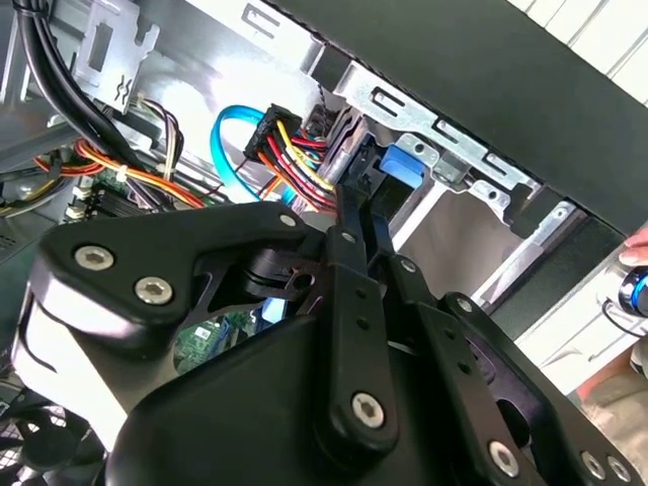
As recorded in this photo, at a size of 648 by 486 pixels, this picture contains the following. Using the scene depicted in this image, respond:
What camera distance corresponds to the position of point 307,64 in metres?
0.128

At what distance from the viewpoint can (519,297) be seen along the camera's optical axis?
16.1cm

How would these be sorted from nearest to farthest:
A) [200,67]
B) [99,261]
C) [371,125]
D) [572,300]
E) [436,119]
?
[99,261]
[436,119]
[371,125]
[200,67]
[572,300]

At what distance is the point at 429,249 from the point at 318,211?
0.133m

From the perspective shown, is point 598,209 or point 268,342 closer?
point 268,342

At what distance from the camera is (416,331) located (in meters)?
0.096

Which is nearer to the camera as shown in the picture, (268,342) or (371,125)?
(268,342)

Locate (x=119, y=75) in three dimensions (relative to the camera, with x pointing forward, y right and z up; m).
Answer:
(0.234, -0.120, 0.097)

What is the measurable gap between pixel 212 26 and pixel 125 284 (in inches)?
10.10

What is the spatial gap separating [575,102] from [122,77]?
23.3 centimetres

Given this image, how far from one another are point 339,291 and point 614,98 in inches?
4.31

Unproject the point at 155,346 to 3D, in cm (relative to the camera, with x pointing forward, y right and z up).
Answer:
(7.0, -3.0, -1.9)

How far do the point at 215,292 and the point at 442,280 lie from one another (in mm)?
171

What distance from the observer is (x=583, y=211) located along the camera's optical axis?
0.145m

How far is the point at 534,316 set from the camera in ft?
0.542

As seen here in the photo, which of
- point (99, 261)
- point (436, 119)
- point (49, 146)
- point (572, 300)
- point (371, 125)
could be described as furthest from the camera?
point (572, 300)

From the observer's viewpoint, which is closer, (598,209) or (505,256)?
(598,209)

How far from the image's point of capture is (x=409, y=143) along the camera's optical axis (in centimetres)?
14.8

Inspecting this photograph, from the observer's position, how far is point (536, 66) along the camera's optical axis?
121 millimetres

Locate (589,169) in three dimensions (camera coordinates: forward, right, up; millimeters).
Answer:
(135, 91, 24)

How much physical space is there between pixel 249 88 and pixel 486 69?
205mm

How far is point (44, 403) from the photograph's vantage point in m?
0.344

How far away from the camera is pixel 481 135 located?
131 millimetres
